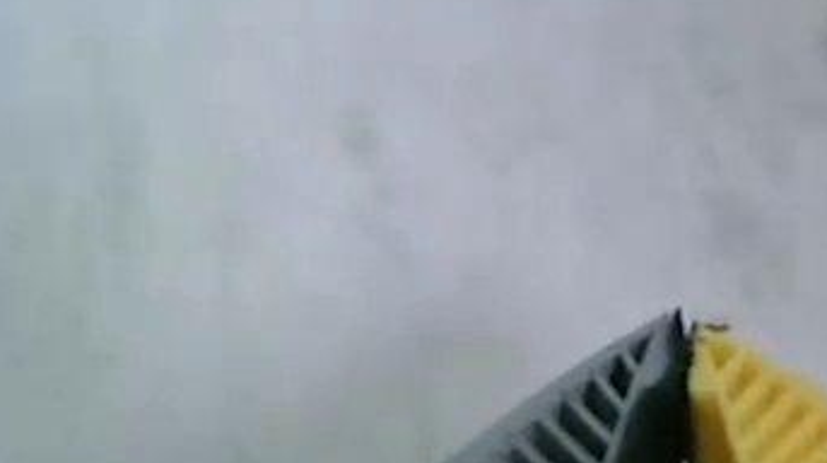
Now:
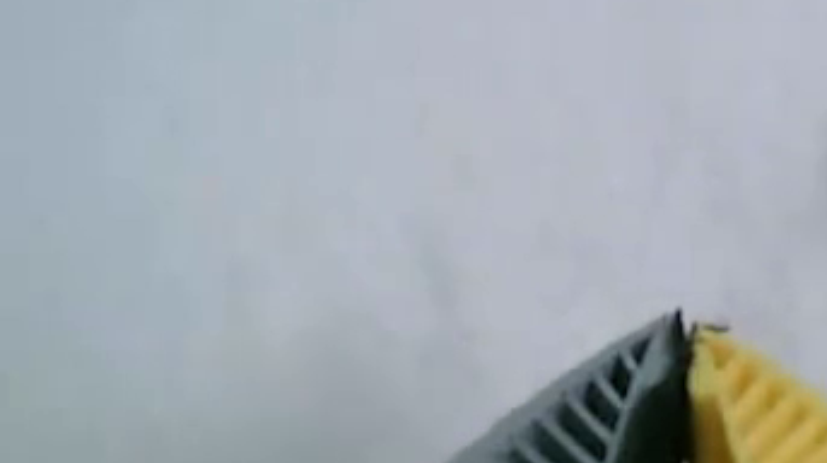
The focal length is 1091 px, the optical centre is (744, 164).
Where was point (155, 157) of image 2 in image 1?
[29, 12]
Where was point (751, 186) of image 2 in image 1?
[737, 39]
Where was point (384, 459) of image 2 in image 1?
[305, 363]
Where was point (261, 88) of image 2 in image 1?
out of view
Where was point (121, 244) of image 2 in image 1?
out of view
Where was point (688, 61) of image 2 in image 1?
out of view
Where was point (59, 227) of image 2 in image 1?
out of view
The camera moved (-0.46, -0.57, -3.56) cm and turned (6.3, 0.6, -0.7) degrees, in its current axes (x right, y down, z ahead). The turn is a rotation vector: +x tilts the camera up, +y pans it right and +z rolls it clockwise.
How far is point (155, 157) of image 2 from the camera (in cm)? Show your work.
Same point in image 1: (29, 12)
Lens distortion: small
Without the rotation = (29, 12) rotated by (-6.3, -0.6, 0.7) degrees = (21, 124)
Disparity in x = 21 - 155 = -134 px
Pixels from centre = 21 - 744 = -723 px
Depth = (focal length * move right - pixels from centre * move ahead) / disparity = (1091 * (-0.46) - (-723) * (-3.56)) / (-134) = (-501.86 - 2573.88) / (-134) = -3075.74 / (-134) = 23.0 cm
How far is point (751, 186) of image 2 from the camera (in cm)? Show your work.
Same point in image 1: (737, 39)
Lens distortion: small
Without the rotation = (737, 39) rotated by (-6.3, -0.6, 0.7) degrees = (726, 159)
Disparity in y = 159 - 186 = -27 px
Pixels from centre = 159 - 164 = -5 px
Depth = (focal length * move down - pixels from centre * move ahead) / disparity = (1091 * (-0.57) - (-5) * (-3.56)) / (-27) = (-621.87 - 17.8) / (-27) = -639.67 / (-27) = 23.7 cm
